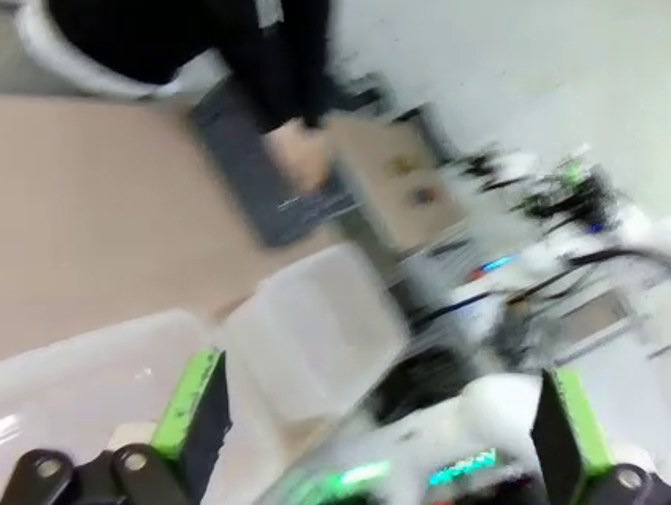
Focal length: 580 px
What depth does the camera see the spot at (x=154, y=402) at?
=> around 0.63m
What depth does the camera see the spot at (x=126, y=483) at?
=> around 0.09m
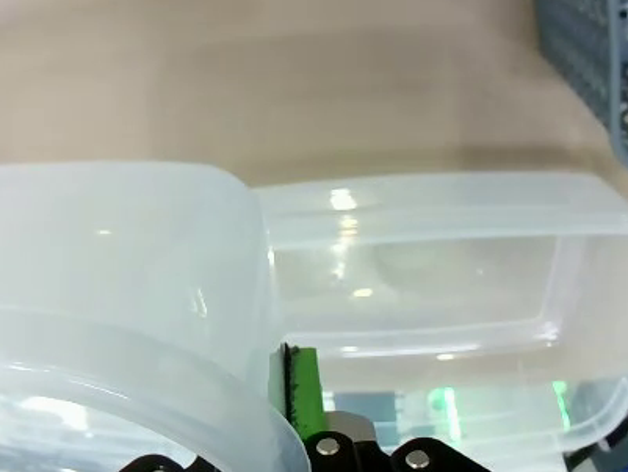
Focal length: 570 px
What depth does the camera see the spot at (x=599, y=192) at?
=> around 0.33m
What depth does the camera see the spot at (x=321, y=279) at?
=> around 0.43m
